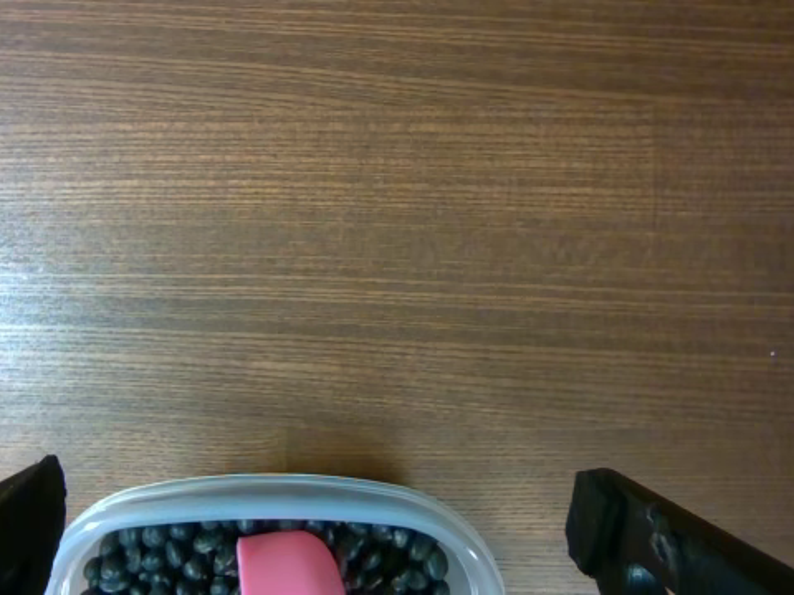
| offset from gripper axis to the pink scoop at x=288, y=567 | 1.3 cm left and 9.1 cm down. |
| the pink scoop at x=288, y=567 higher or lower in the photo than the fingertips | Lower. |
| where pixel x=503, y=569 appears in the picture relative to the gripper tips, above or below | Below. |
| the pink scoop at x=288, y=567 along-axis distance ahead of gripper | 5.7 cm. |
